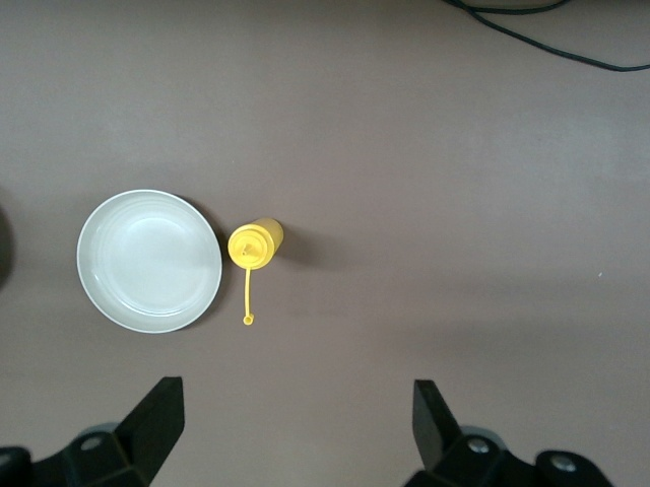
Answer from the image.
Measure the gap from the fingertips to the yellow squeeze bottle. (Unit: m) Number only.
0.248
